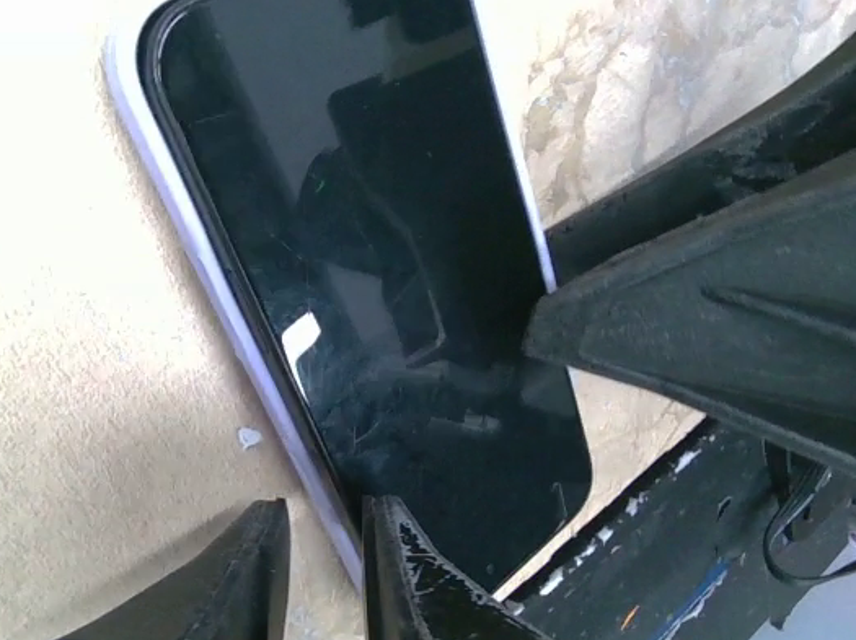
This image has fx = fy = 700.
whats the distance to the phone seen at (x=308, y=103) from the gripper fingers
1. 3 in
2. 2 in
1.
